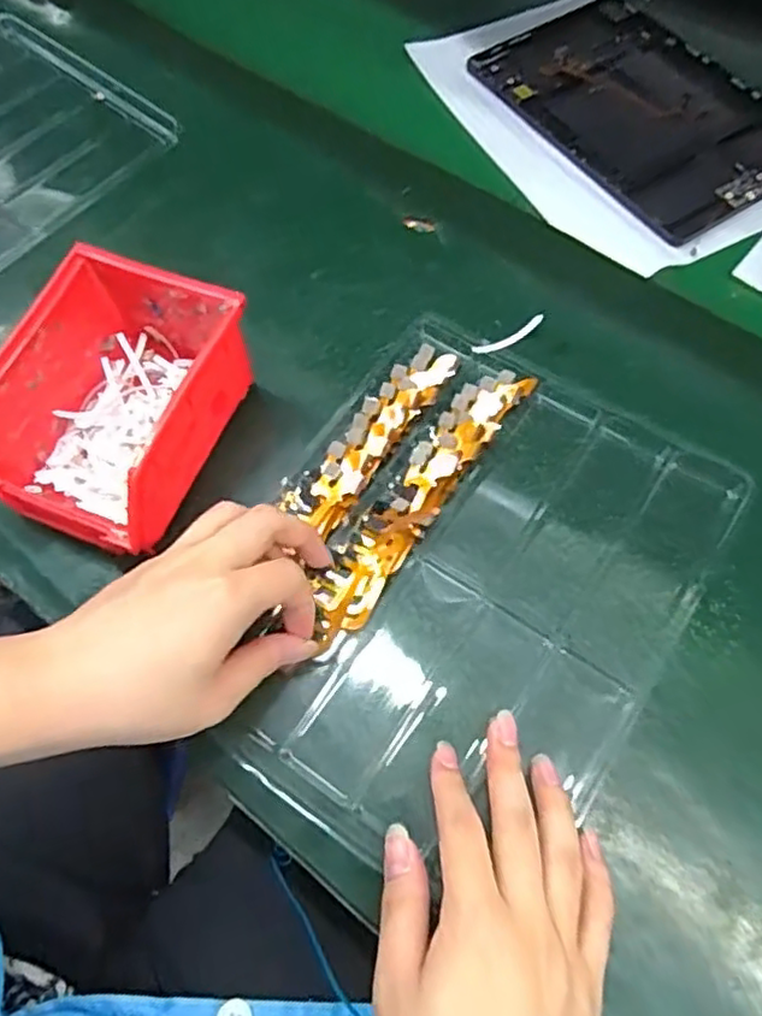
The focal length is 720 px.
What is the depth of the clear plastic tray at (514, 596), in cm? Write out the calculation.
Edges: (570, 385), (335, 845)
True size ~ 27.3 cm
Apparent size = sqrt((570 - 335)**2 + (845 - 385)**2) = 517 px
Distance from the camera = focal length * true size / apparent size = 720 * 27.3 / 517 = 38.0 cm
